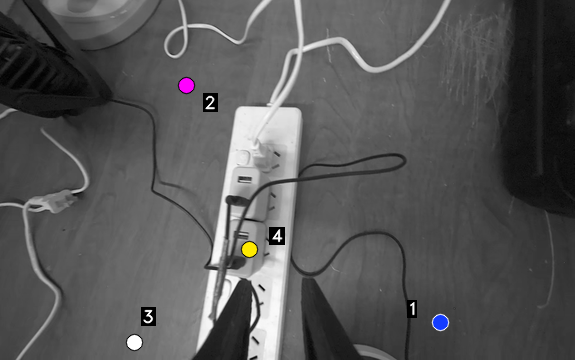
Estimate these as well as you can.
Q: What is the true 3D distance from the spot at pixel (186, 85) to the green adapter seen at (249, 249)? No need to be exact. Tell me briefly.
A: Somewhere around 10 inches.
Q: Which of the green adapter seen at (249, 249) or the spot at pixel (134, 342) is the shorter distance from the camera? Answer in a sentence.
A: The green adapter seen at (249, 249) is the nearer one.
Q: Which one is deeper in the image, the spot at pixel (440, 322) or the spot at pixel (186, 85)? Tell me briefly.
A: The spot at pixel (186, 85).
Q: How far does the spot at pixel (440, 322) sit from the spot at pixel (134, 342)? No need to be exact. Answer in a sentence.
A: I'd say 13 inches.
